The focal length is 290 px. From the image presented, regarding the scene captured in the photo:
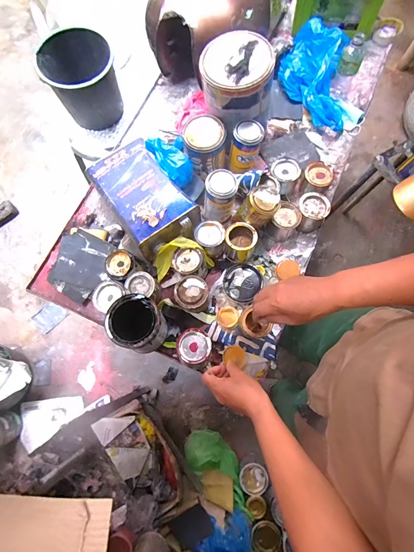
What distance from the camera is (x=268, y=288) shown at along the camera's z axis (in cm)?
48.8

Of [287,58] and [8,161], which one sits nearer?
[287,58]

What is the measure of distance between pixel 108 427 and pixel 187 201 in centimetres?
81.8

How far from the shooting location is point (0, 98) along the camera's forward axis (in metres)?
1.661

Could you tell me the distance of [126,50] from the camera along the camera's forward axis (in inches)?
58.60

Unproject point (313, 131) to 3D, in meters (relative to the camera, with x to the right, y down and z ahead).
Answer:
(0.295, -0.399, 0.805)

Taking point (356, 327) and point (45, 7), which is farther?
point (45, 7)

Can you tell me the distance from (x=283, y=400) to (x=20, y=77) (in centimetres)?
222.3

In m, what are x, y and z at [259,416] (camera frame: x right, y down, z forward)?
(0.091, 0.244, 0.505)

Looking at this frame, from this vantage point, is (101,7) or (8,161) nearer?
(101,7)

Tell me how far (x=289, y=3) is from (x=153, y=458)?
1.555 metres

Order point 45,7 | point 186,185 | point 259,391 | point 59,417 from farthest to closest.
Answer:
1. point 45,7
2. point 59,417
3. point 186,185
4. point 259,391

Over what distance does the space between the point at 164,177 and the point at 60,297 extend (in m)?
0.375

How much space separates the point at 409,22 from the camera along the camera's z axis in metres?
1.737

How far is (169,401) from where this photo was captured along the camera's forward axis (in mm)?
1240

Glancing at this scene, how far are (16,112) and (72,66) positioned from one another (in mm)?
982

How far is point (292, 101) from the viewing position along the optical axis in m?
0.817

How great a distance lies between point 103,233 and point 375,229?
1.263 metres

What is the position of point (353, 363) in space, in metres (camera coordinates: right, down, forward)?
(0.219, 0.131, 0.434)

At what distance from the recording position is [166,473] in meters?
1.008

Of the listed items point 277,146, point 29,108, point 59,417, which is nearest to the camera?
point 277,146

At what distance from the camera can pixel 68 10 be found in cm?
138.4

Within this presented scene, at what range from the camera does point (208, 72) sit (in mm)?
612
